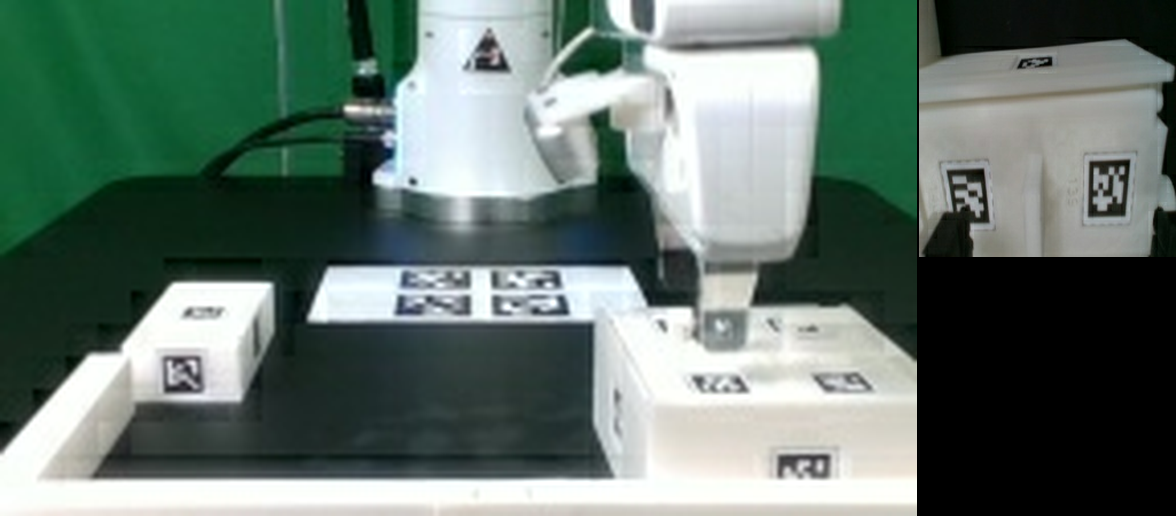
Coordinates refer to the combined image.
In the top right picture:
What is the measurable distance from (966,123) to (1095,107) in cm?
6.2

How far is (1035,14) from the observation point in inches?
5.11

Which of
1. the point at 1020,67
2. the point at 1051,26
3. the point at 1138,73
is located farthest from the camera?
the point at 1051,26

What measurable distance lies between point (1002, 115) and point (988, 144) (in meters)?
0.01

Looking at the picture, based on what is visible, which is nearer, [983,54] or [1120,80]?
[1120,80]

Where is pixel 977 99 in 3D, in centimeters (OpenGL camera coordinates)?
(-3.5, 0.7, -8.7)

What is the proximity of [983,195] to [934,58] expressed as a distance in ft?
0.23

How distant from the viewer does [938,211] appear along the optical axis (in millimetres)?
101

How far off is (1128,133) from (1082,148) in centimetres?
2.2

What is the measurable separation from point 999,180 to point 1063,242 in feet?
0.13

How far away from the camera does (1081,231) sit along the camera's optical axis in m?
0.10

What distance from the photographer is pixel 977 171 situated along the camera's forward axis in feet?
0.31

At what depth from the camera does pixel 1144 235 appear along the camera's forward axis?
0.10m

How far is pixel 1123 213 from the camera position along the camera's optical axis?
9.8cm

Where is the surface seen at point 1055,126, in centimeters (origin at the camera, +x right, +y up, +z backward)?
(0.3, 0.0, -8.8)

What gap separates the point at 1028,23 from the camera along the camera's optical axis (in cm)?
13.1

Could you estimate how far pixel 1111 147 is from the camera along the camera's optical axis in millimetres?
90

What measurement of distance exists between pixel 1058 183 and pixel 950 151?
0.06 metres

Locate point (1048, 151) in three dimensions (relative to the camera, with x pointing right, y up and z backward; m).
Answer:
(-0.001, -0.007, -0.091)

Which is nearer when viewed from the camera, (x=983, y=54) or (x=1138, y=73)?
(x=1138, y=73)

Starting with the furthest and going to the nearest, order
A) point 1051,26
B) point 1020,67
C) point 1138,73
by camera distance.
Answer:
point 1051,26 → point 1020,67 → point 1138,73

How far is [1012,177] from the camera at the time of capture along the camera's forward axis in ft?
0.31

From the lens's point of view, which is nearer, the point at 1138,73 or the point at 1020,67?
the point at 1138,73
